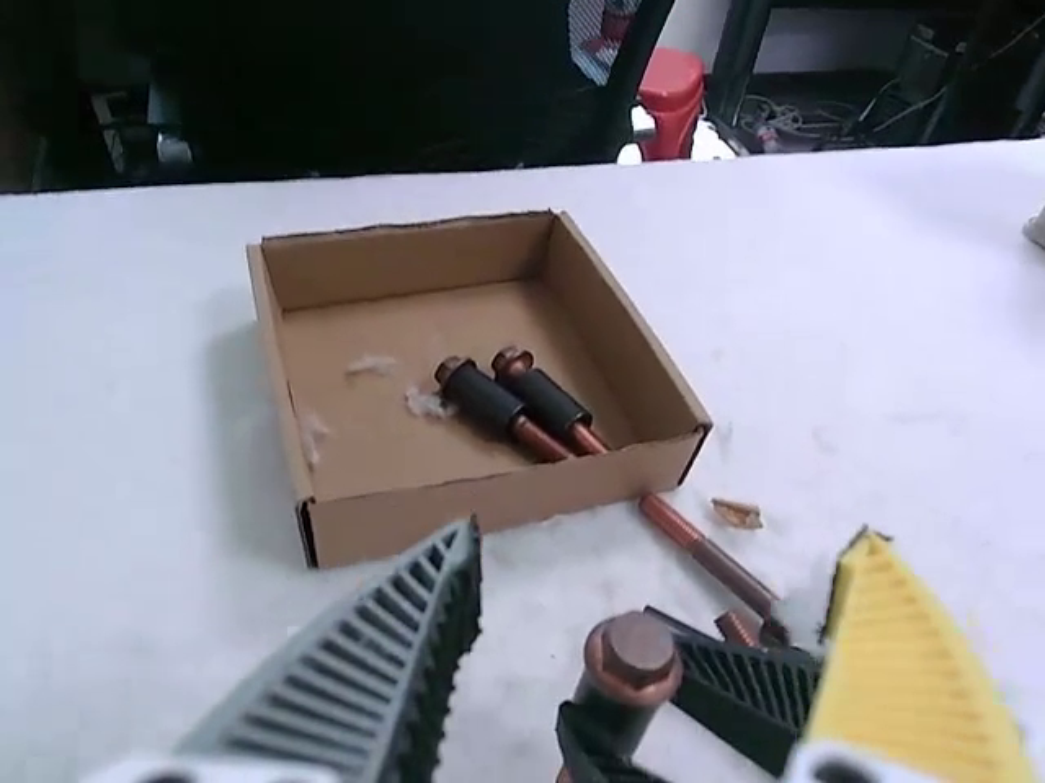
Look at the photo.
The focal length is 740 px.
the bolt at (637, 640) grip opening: 15 millimetres
